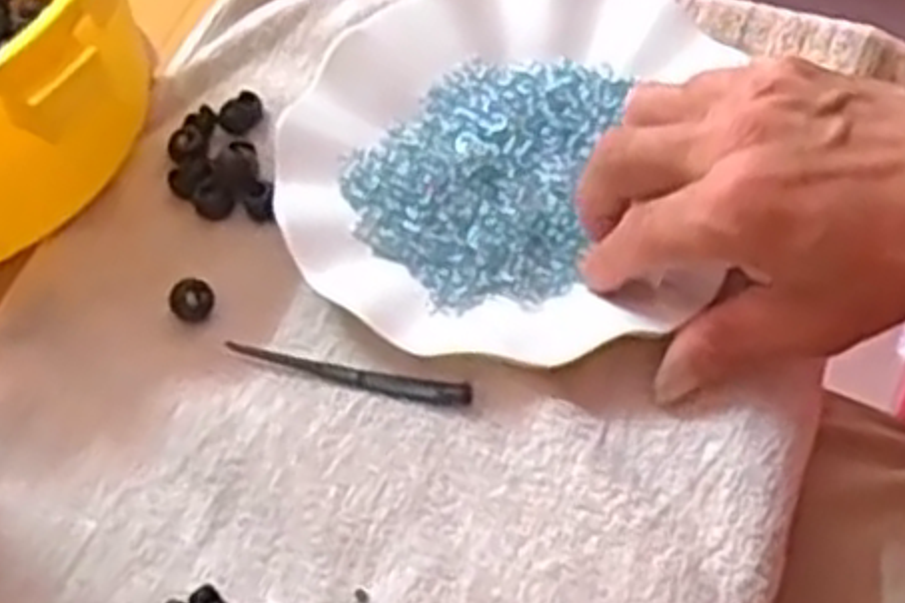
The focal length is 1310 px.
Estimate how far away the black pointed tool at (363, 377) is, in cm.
45.8
